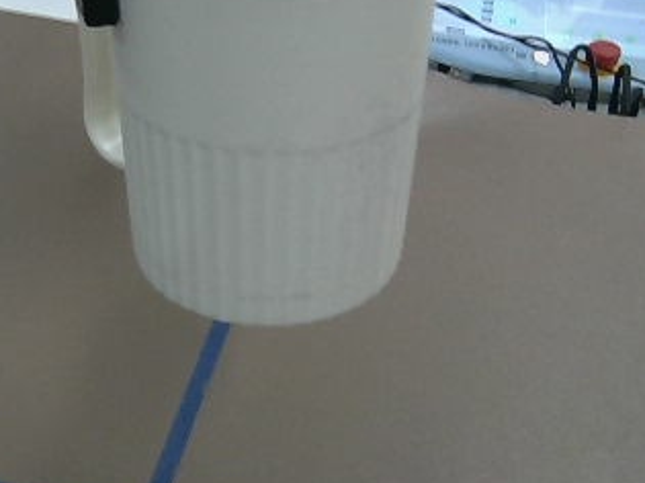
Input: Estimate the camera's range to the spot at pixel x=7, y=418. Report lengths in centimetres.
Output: The camera is 44.8 cm from the spot at pixel x=7, y=418.
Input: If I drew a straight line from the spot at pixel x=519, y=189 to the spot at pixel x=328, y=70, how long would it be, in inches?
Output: Close to 15.7 in.
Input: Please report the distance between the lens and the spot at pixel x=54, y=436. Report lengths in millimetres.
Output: Somewhere near 443 mm.
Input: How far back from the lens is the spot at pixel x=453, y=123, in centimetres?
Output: Maybe 66.3 cm.
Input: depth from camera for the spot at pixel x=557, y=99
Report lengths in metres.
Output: Around 0.831 m.
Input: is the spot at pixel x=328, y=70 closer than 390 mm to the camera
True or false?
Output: True.
